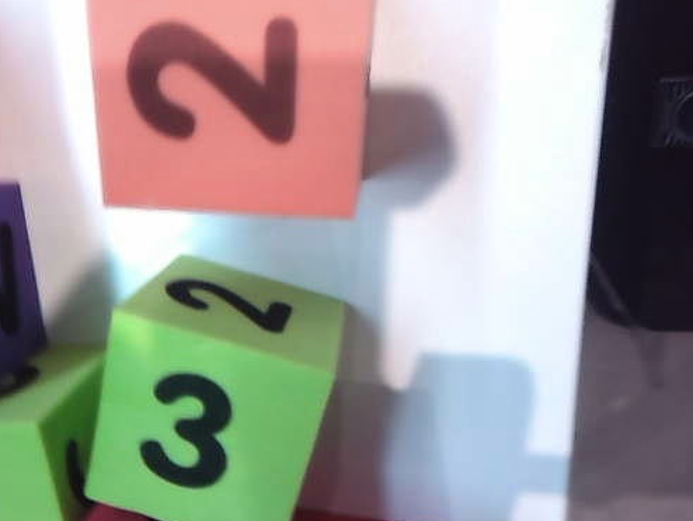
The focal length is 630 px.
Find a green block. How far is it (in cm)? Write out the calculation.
Position in the image: (213, 396)
Opposite edges: (106, 367), (316, 432)
Size in pixels = √((316 - 106)² + (432 - 367)²) = 220 px
Physical size ≈ 4.9 cm
Distance from the camera = focal length × physical size / size in pixels = 630 × 4.9 / 220 = 14.0 cm
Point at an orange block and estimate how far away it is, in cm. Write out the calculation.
Position in the image: (229, 94)
Opposite edges: (96, 103), (365, 103)
Size in pixels = 365 - 96 = 269 px
Physical size ≈ 5.0 cm
Distance from the camera = focal length × physical size / size in pixels = 630 × 5.0 / 269 = 11.7 cm
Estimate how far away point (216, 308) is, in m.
0.150
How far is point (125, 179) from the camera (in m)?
0.124
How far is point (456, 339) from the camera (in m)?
0.178
